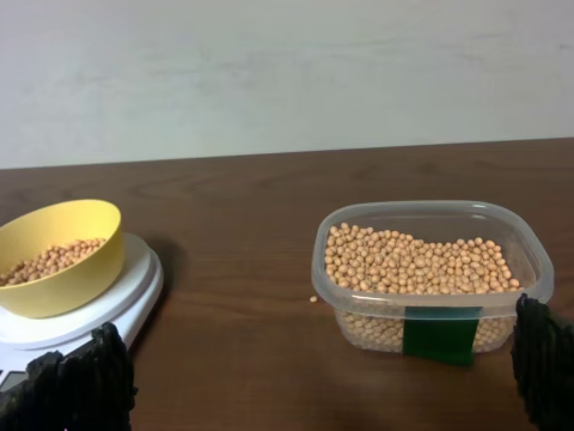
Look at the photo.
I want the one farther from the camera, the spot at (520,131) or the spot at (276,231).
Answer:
The spot at (520,131)
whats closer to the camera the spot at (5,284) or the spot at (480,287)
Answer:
The spot at (480,287)
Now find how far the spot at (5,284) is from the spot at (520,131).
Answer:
25.5 inches
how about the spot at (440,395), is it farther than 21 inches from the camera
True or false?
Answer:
False
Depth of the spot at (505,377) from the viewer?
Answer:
10.2 inches
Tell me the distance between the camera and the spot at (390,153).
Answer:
23.1 inches
